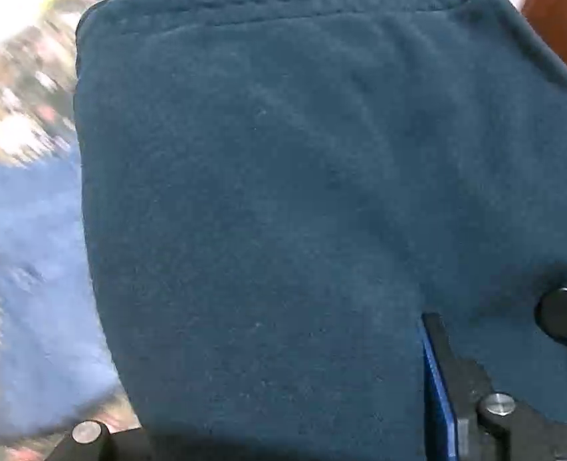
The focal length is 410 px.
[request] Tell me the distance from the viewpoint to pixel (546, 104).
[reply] 123 mm, roughly.
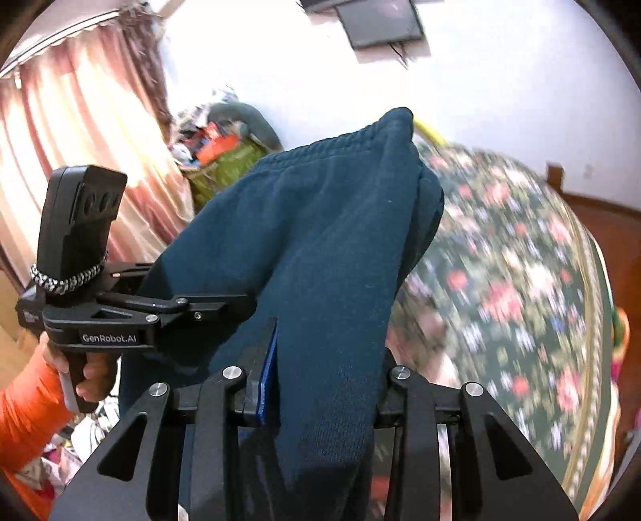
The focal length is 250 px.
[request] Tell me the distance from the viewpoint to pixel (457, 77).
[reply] 828 mm, roughly.
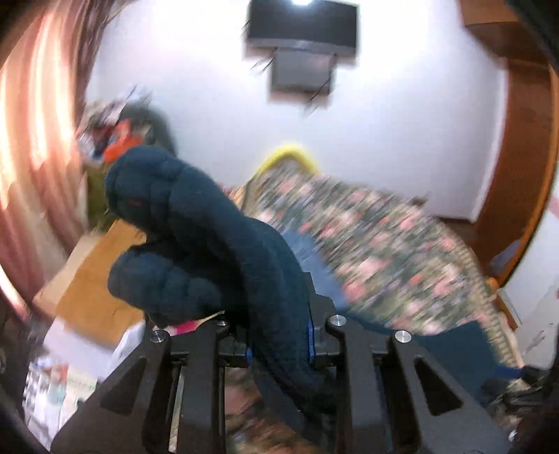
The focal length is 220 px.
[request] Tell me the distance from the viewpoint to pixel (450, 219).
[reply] 1778 mm, roughly.
